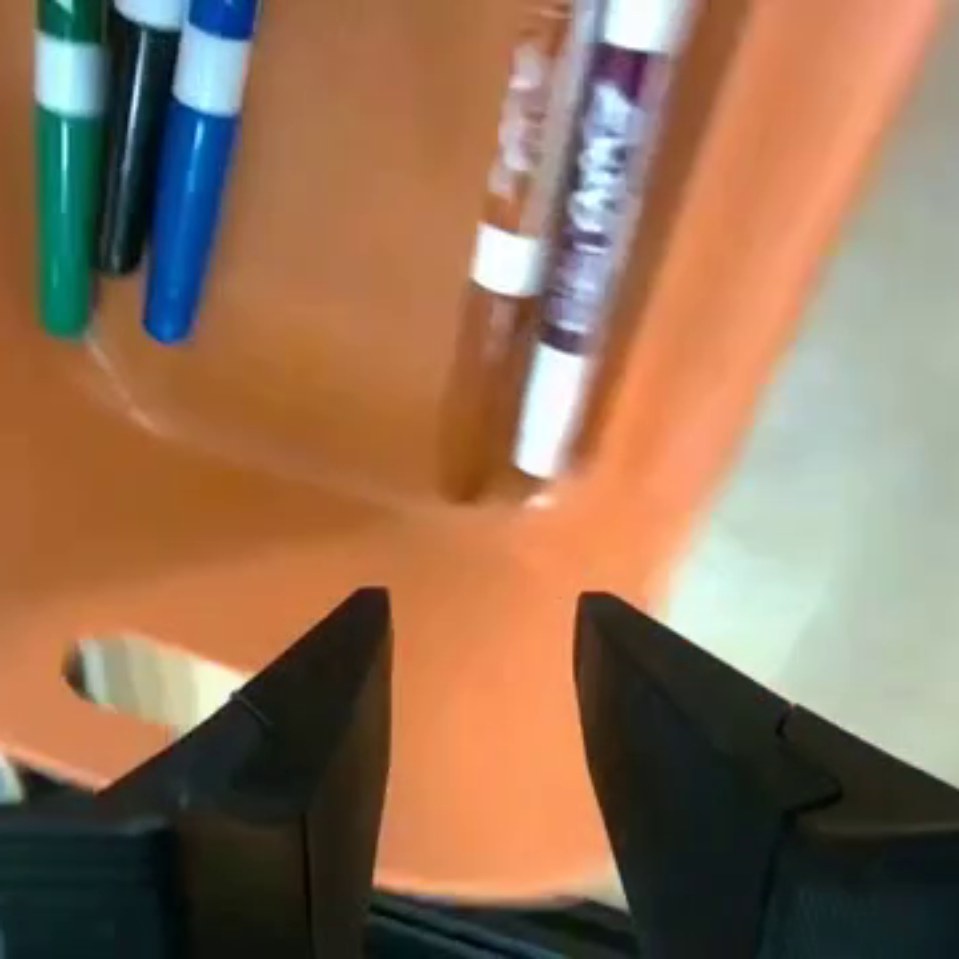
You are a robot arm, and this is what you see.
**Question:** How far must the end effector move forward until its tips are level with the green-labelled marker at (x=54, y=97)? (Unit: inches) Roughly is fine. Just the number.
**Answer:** 2

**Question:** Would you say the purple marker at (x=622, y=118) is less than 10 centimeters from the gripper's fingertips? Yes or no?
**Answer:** yes

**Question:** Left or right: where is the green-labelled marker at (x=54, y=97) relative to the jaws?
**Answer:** left

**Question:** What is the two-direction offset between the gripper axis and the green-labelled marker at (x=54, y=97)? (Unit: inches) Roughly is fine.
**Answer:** 3 to the left / 3 up

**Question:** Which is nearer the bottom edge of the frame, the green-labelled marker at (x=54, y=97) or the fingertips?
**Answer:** the fingertips

